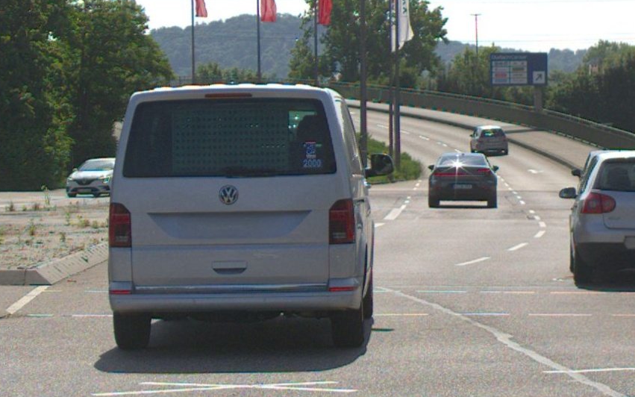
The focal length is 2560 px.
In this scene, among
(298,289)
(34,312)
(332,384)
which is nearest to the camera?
(332,384)

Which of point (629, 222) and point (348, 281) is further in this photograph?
point (629, 222)

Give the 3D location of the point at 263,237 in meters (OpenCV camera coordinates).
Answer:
(-0.37, 0.27, 17.58)

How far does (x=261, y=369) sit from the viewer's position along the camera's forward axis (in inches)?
663

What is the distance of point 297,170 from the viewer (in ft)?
57.6

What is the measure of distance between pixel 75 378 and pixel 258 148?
7.55ft

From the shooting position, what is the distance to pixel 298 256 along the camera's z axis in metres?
17.6

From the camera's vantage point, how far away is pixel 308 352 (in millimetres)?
18418

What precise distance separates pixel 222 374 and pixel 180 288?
47.5 inches

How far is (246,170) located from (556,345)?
115 inches

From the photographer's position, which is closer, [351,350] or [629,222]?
[351,350]

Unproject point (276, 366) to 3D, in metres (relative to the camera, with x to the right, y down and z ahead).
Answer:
(-0.28, 1.12, 17.28)

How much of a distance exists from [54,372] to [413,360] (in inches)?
96.7

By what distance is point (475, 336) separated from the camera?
1980 cm

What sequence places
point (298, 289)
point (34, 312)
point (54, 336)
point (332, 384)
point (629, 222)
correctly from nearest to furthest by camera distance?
point (332, 384)
point (298, 289)
point (54, 336)
point (34, 312)
point (629, 222)

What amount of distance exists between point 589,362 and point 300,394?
9.73ft

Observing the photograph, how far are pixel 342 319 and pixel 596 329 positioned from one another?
3359 mm

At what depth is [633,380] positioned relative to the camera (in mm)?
15719

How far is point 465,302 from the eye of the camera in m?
24.5

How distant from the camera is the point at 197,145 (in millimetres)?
17648

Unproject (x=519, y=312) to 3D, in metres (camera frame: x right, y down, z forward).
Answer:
(1.80, 1.01, 22.88)

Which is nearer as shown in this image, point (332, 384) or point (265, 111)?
point (332, 384)

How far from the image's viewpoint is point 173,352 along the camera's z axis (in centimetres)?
1852
